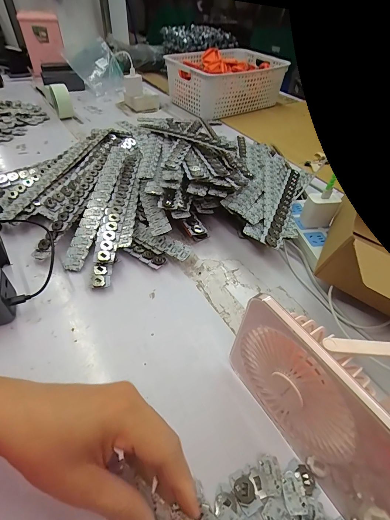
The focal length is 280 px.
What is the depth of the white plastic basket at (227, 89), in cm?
92.1
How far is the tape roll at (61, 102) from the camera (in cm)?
77.6
